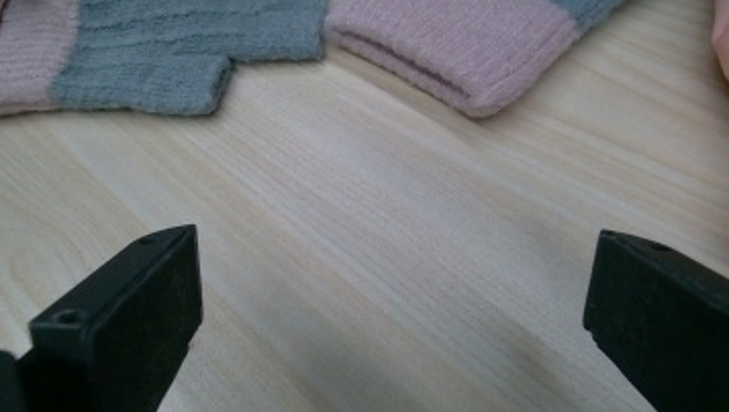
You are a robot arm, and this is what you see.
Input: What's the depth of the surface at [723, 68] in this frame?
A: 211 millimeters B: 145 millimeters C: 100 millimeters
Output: B
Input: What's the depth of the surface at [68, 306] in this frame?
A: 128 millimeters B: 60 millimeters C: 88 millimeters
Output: B
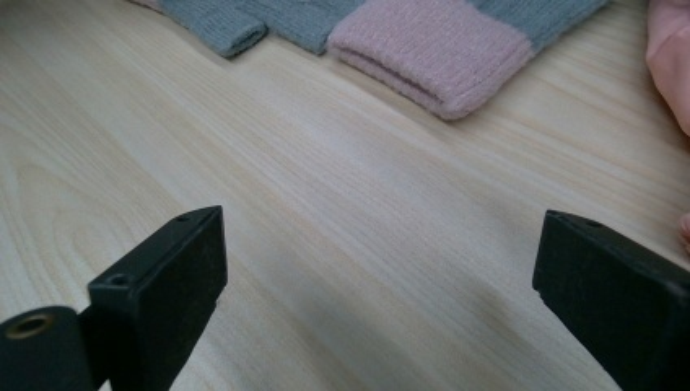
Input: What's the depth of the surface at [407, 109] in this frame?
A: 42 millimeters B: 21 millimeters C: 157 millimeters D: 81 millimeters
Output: C
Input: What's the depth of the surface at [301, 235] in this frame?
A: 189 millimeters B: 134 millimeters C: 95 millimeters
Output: B
